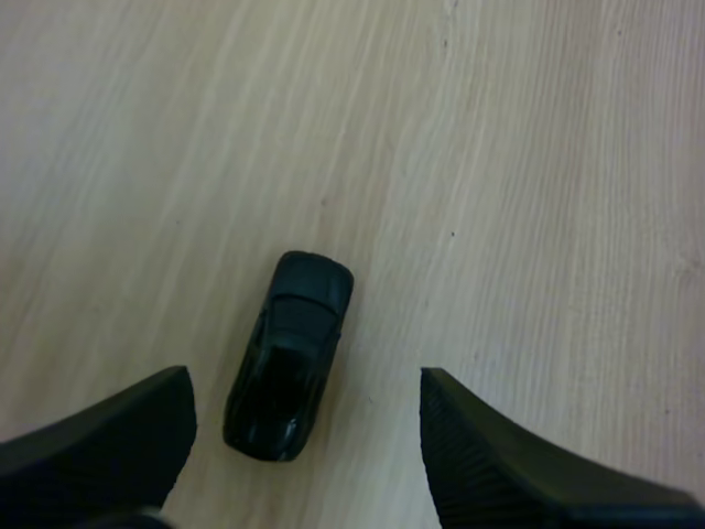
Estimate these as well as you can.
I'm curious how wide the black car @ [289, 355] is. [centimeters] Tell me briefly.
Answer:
Edge to edge, the black car @ [289, 355] spans 2.7 cm.
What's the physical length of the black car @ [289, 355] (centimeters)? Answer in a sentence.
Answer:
The real-world length of the black car @ [289, 355] comes to approximately 6.6 cm.
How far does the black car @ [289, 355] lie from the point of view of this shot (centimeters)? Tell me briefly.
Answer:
The scene depth at the black car @ [289, 355] is 13.0 cm.
